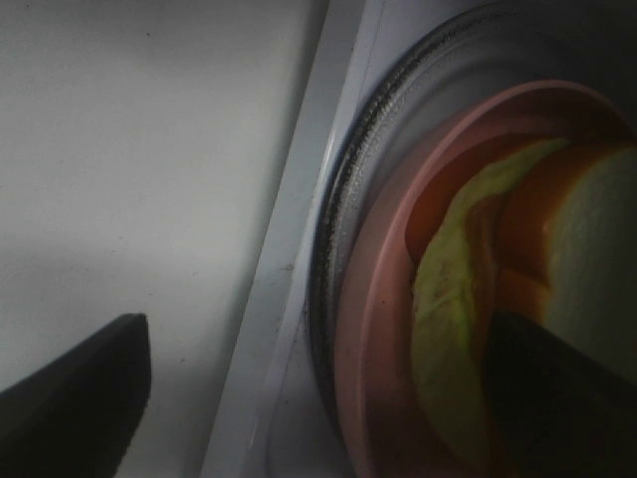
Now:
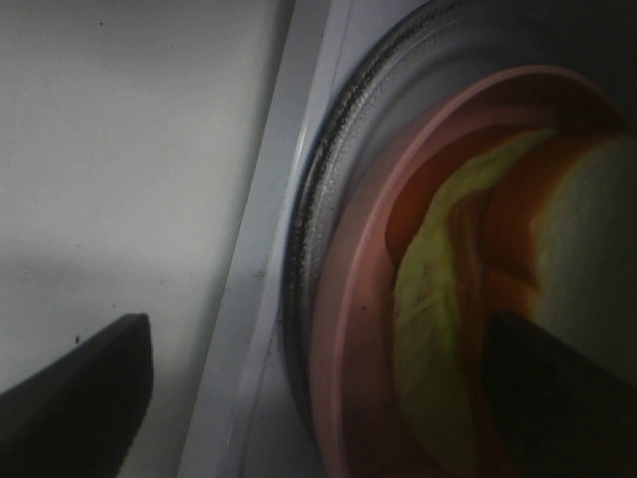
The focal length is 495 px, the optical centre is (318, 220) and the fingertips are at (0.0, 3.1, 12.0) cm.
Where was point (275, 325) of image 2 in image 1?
[302, 315]
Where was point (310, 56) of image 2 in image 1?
[340, 67]
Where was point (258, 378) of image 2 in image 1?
[284, 365]
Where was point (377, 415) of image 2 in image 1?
[395, 403]
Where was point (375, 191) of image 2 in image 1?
[399, 192]
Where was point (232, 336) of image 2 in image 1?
[261, 324]
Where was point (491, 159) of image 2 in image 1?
[507, 166]
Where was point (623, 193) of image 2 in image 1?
[631, 201]
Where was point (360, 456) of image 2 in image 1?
[378, 440]
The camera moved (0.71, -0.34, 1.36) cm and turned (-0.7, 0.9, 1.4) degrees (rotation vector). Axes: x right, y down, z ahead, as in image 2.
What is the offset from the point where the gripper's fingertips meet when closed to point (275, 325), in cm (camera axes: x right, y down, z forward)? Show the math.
In image 1: (302, 315)
Lens distortion: small
Without the rotation = (302, 315) rotated by (0.7, -0.9, -1.4) degrees = (297, 309)
Shift in x = 297 − 275 = 22 px
Pixels from centre = 297 − 318 = -21 px
Depth = (focal length × move right − pixels from centre × move ahead) ÷ shift = (495 × 0.71 − (-21) × 1.36) ÷ 22 = (351.45 − (-28.56)) ÷ 22 = 380.01 ÷ 22 = 17.3 cm
Right of the camera = (x − centre x) × depth ÷ focal length = (275 − 318) × 17.3 ÷ 495 = -1.5 cm
Down from the camera = (y − centre y) × depth ÷ focal length = (325 − 220) × 17.3 ÷ 495 = 3.7 cm
From the fingertips = (right, down, depth) − fingertips = (-1.5, 3.7, 17.3) − (0.0, 3.1, 12.0) = (-1.5, 0.6, 5.3) cm
Between the fingers? no
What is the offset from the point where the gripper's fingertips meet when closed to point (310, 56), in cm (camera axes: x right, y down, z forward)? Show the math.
In image 1: (340, 67)
Lens distortion: small
Without the rotation = (340, 67) rotated by (0.7, -0.9, -1.4) degrees = (328, 60)
Shift in x = 328 − 310 = 18 px
Pixels from centre = 328 − 318 = 10 px
Depth = (focal length × move right − pixels from centre × move ahead) ÷ shift = (495 × 0.71 − 10 × 1.36) ÷ 18 = (351.45 − 13.6) ÷ 18 = 337.85 ÷ 18 = 18.8 cm
Right of the camera = (x − centre x) × depth ÷ focal length = (310 − 318) × 18.8 ÷ 495 = -0.3 cm
Down from the camera = (y − centre y) × depth ÷ focal length = (56 − 220) × 18.8 ÷ 495 = -6.2 cm
From the fingertips = (right, down, depth) − fingertips = (-0.3, -6.2, 18.8) − (0.0, 3.1, 12.0) = (-0.3, -9.3, 6.8) cm
Between the fingers? no
